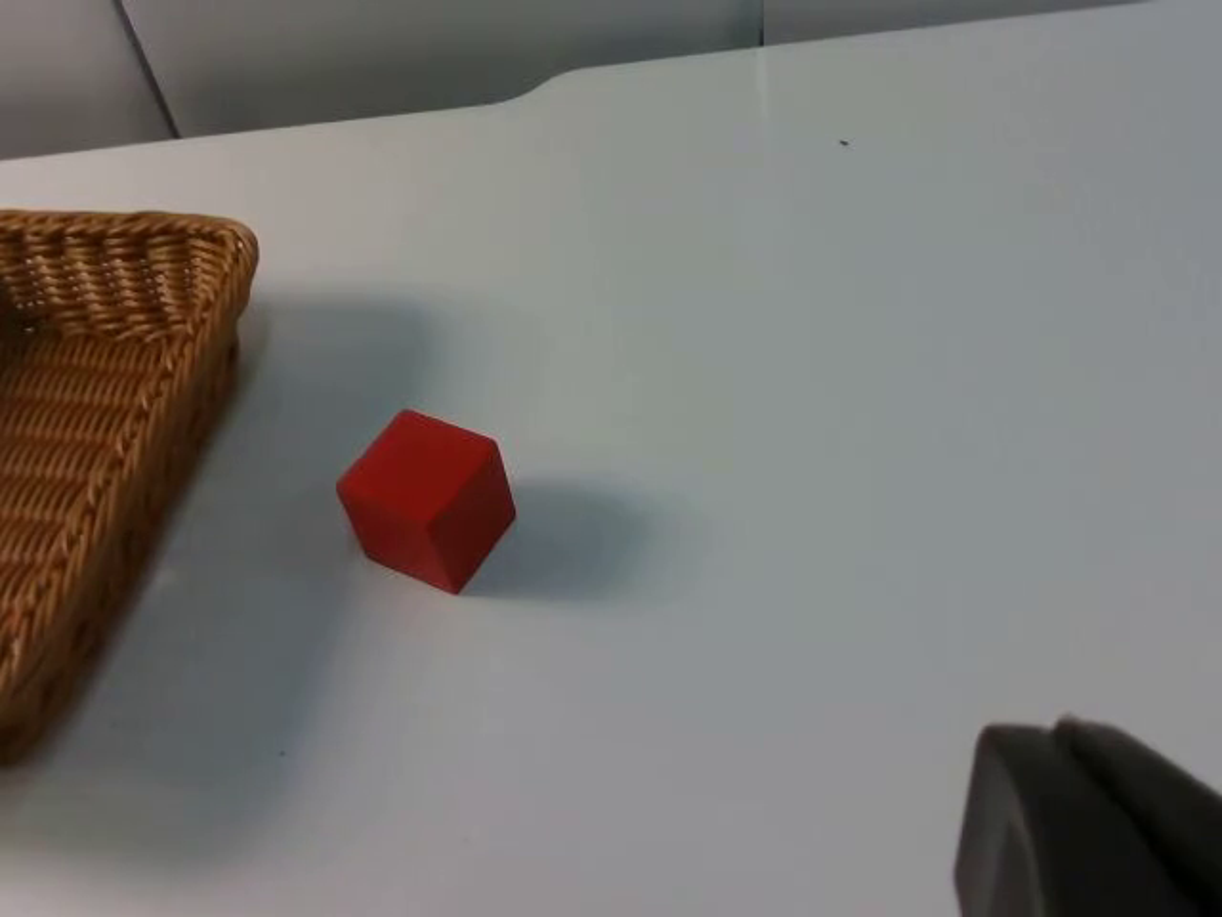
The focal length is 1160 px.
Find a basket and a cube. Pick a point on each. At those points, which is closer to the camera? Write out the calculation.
Basket: pixel (96, 381), depth ≈ 59.3 cm
Cube: pixel (426, 499), depth ≈ 46.8 cm
Compare the depths: 46.8 < 59.3
Closer to the camera: cube
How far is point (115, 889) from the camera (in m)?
0.43
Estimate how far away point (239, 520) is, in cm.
53.7
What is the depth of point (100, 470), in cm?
47.2
